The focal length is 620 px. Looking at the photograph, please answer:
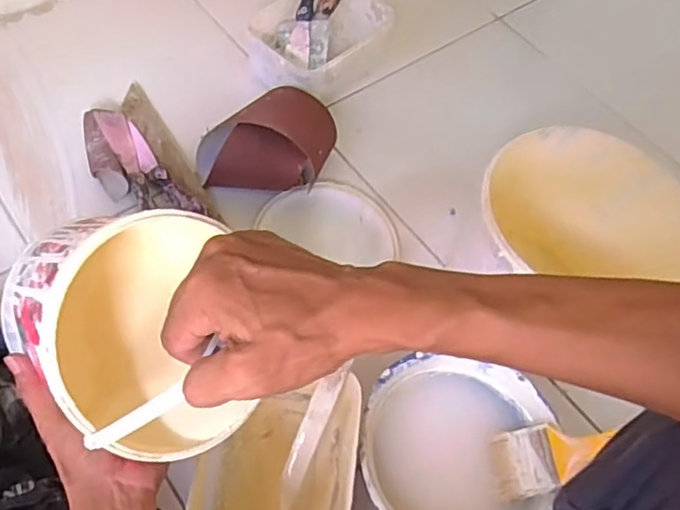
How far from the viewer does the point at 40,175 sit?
753 mm

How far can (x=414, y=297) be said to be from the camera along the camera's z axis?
0.310 m

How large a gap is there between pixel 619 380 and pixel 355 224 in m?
0.508

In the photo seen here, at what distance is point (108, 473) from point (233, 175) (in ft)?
1.303

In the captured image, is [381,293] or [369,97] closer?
[381,293]

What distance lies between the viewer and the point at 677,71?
95.3 cm

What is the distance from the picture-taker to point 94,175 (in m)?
0.751

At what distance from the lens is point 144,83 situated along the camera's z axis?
2.820ft

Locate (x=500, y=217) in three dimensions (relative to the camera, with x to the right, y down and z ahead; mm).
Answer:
(200, -48, 802)

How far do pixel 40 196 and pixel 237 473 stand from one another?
0.411 meters

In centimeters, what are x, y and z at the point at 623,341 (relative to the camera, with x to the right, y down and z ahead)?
(12.4, 3.7, 28.8)

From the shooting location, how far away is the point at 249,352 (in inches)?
11.76

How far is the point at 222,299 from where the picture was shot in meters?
0.308

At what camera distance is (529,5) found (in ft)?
3.326

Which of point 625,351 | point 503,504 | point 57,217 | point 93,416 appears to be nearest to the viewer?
point 625,351

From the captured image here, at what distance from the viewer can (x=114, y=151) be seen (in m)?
0.747

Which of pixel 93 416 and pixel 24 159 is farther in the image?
pixel 24 159

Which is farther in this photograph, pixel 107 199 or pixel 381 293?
pixel 107 199

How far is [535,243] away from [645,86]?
35.1 centimetres

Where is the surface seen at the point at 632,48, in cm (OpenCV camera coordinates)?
(44.5, -31.7, 97.9)

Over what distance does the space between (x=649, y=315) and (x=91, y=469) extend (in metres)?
0.373

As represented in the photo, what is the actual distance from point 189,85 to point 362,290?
2.138 feet

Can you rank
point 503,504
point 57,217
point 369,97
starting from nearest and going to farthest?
point 503,504 → point 57,217 → point 369,97
